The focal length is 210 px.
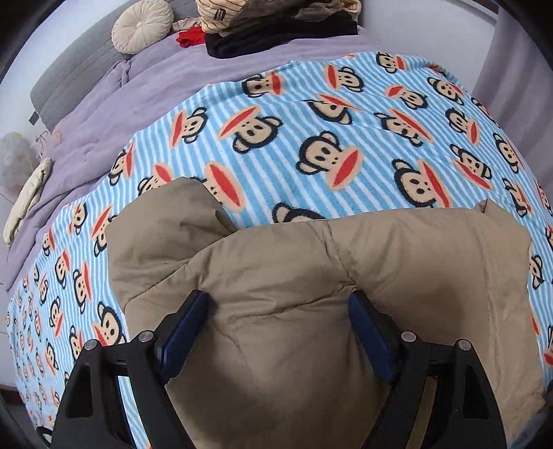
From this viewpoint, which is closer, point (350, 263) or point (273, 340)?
point (273, 340)

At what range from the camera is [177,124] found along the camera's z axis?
0.969 feet

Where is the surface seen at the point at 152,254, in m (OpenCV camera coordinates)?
(-0.091, 0.013, 0.134)

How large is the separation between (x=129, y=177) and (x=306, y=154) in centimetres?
29.6

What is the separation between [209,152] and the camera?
255 millimetres

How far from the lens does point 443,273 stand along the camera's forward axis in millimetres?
103

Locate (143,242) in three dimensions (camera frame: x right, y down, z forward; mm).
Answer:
(-99, 5, 134)

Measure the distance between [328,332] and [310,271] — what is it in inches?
1.41

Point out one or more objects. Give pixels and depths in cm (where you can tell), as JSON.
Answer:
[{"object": "round cream cushion", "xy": [141, 24]}, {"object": "pale cloth", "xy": [27, 200]}, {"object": "grey headboard", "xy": [69, 69]}, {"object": "purple quilt", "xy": [103, 114]}, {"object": "blue striped monkey-print blanket", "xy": [294, 145], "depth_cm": 24.4}, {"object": "large tan padded jacket", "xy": [311, 276], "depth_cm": 11.9}]

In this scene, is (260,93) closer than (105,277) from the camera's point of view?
No

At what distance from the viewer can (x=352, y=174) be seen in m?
0.22

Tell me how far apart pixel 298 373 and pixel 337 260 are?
6.9 cm

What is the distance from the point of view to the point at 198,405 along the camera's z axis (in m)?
0.08

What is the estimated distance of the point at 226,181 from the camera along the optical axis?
0.767 feet

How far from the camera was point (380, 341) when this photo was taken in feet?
0.24

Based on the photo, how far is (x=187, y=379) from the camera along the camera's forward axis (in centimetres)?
9.0

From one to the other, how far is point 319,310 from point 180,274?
0.09 m

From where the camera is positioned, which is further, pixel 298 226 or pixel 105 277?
pixel 105 277
